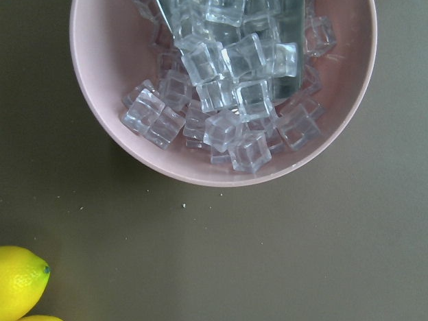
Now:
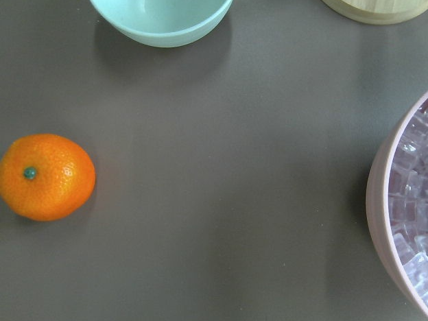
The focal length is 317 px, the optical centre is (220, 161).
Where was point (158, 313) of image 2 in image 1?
out of view
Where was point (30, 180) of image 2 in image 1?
out of view
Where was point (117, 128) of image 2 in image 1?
out of view
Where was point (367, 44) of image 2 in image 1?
out of view
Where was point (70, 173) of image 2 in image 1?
out of view
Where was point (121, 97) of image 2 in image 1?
out of view
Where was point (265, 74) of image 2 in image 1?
out of view
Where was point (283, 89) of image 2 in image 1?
out of view
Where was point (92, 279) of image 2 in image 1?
out of view
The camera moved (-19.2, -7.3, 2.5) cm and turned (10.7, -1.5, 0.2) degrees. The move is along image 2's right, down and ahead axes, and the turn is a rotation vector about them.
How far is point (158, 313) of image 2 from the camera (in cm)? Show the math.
In image 1: out of view, so can't triangulate
Depth by eye ≈ 28.0 cm
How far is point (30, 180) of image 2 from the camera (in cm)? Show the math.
In image 1: out of view, so can't triangulate
Depth by eye ≈ 24.3 cm
